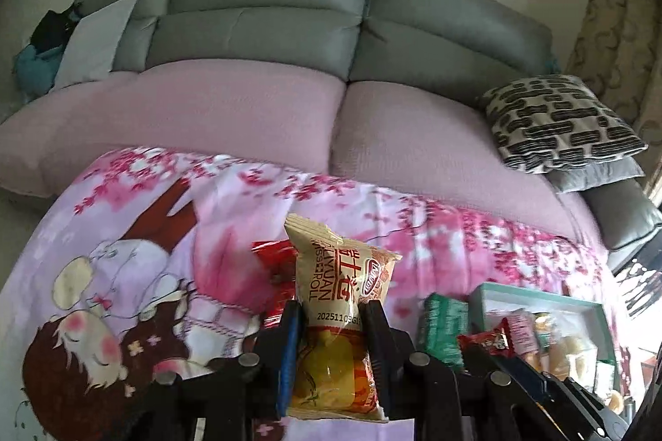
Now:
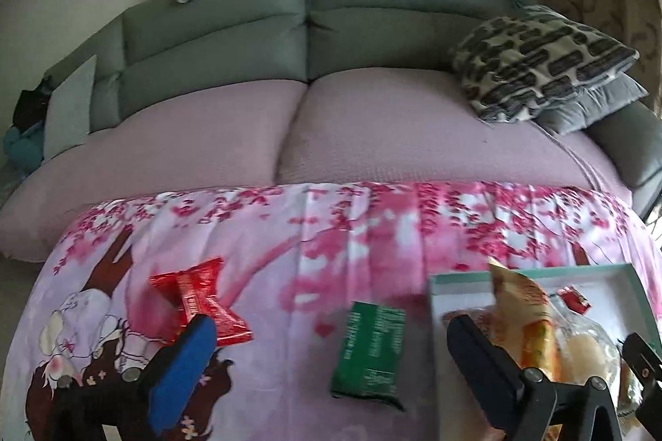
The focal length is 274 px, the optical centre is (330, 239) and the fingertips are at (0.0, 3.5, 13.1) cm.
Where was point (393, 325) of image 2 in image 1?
[460, 313]
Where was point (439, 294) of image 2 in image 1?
[486, 297]
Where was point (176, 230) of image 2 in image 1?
[247, 197]
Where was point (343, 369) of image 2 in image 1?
[429, 343]
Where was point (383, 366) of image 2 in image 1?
[455, 342]
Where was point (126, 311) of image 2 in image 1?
[192, 272]
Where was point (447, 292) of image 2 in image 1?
[491, 297]
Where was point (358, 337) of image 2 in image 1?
[438, 319]
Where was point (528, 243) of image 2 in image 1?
[533, 273]
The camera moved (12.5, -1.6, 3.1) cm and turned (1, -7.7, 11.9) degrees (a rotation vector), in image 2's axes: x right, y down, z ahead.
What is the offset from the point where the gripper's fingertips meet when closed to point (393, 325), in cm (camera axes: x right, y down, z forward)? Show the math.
Match in image 1: (460, 313)
Lens distortion: too large to triangulate
Estimated depth ≈ 18.7 cm
Right of the camera ≈ 4.6 cm
Down from the camera ≈ 6.3 cm
Offset = (right, down, depth) - fingertips = (4.6, 6.3, 18.7) - (0.0, 3.5, 13.1) = (4.6, 2.8, 5.6) cm
If I closed now, would that point be between the fingertips? no
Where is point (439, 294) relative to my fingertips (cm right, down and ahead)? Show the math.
Match in image 1: (486, 297)
Lens distortion: too large to triangulate
Estimated depth ≈ 19.5 cm
Right of the camera ≈ 8.4 cm
Down from the camera ≈ 4.3 cm
Offset = (right, down, depth) - fingertips = (8.4, 4.3, 19.5) - (0.0, 3.5, 13.1) = (8.4, 0.8, 6.4) cm
If I closed now, would that point be between the fingertips? no
